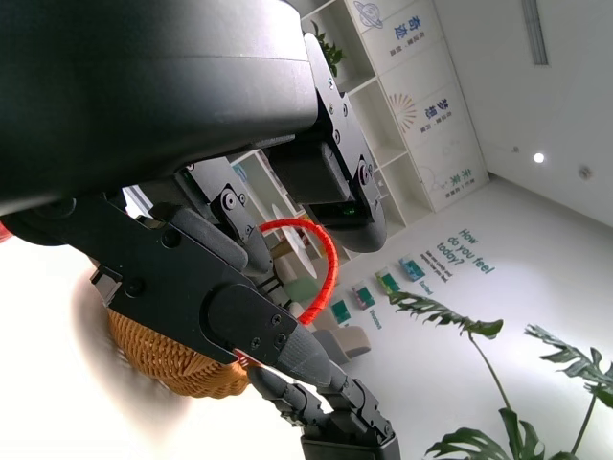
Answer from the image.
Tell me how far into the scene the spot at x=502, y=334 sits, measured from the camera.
264.6 centimeters.
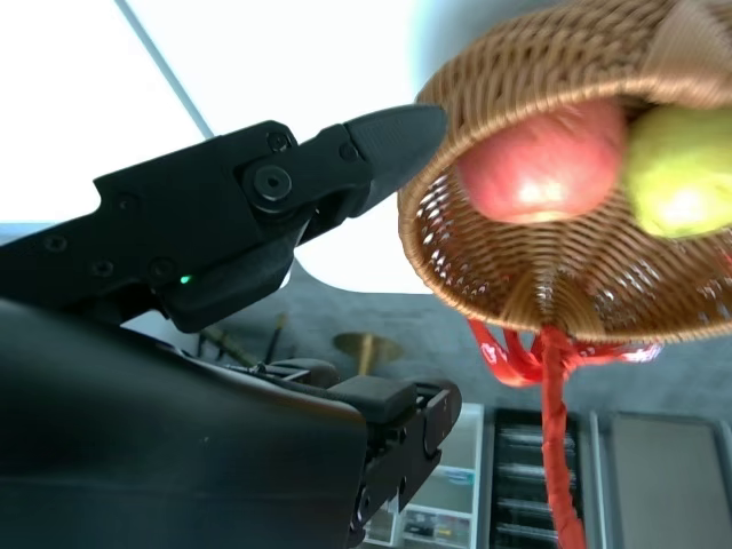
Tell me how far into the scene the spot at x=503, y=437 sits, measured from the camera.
329.2 centimeters.
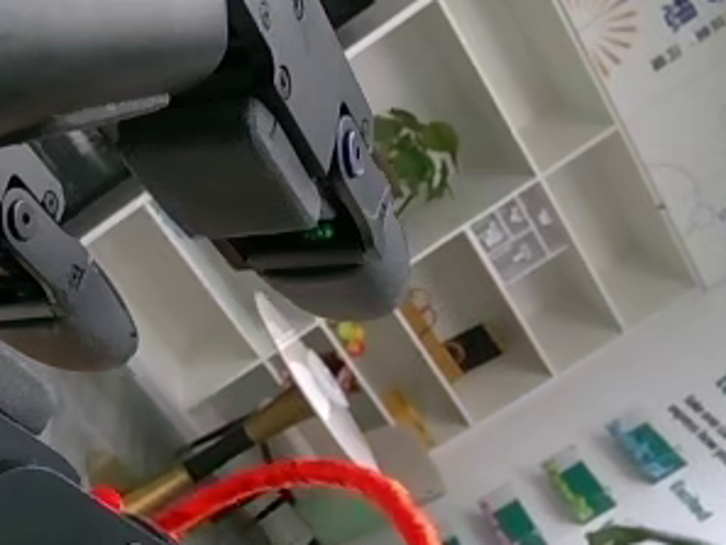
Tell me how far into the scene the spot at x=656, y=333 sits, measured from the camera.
384.5 centimeters.
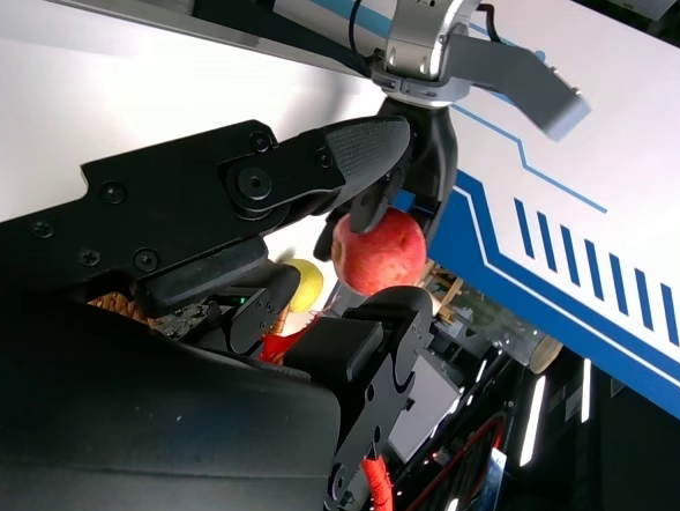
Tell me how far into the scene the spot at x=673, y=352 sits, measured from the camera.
106.3 centimeters.
